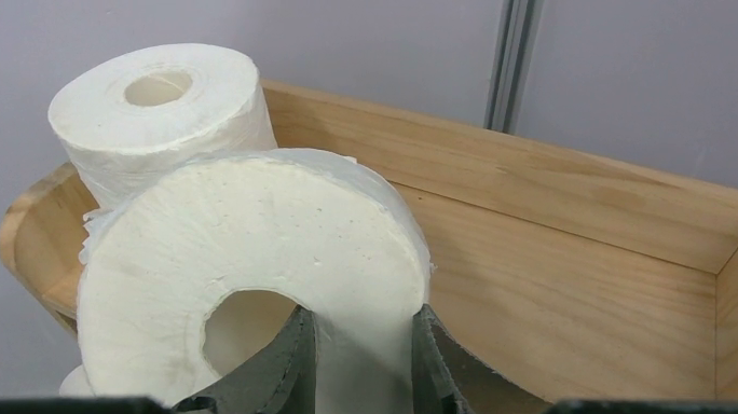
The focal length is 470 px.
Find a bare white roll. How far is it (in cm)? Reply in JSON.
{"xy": [166, 105], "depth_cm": 23.7}
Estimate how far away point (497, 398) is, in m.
0.075
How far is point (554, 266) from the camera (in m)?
0.289
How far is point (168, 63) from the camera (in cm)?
26.8
